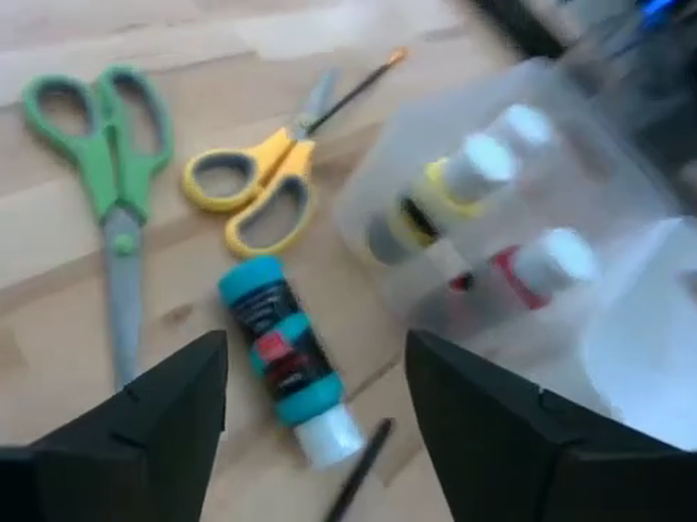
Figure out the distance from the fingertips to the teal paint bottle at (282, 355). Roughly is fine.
4 inches
